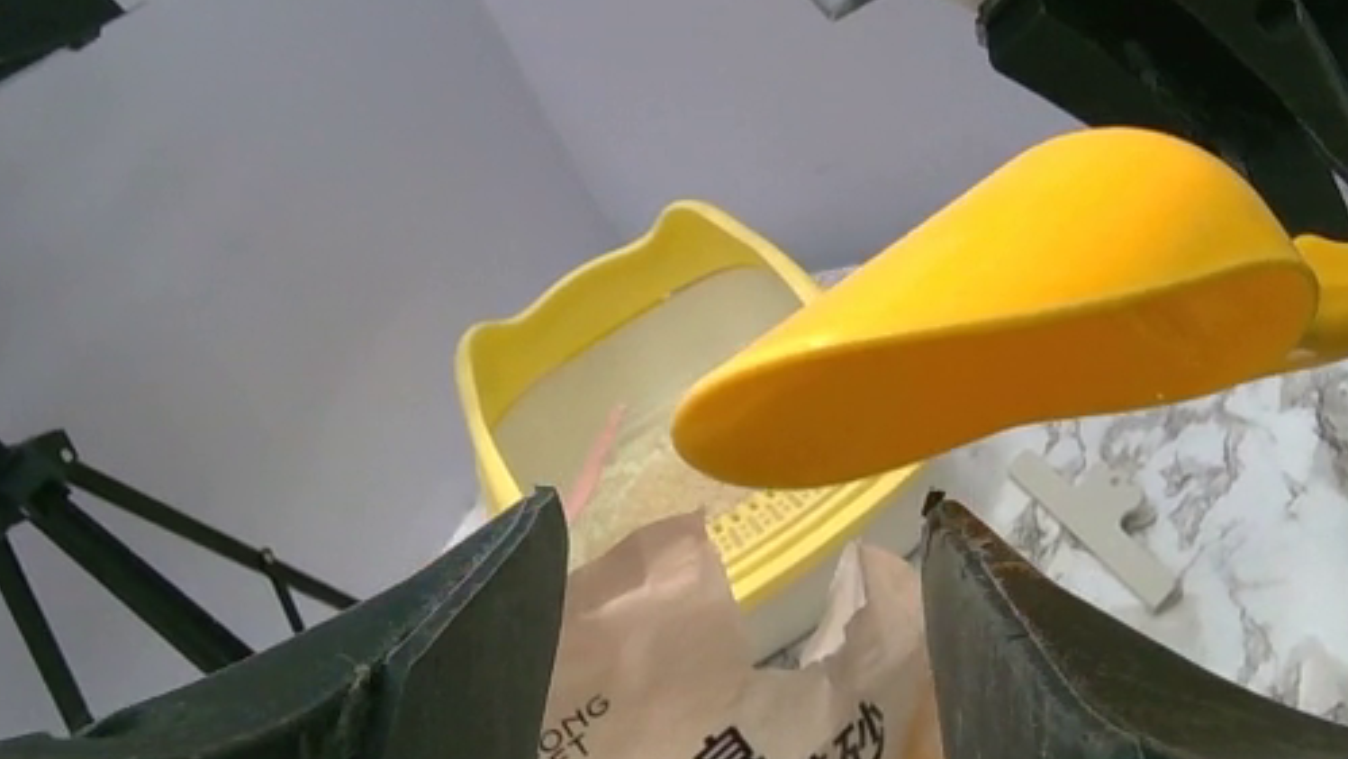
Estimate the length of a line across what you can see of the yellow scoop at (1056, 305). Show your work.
Actual size ≈ 4.2 cm
Edges: (1021, 157), (1083, 414)
Size in the image = √((1083 − 1021)² + (414 − 157)²) = 264 px
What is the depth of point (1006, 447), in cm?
69.4
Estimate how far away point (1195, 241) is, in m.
0.154
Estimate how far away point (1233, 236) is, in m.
0.159
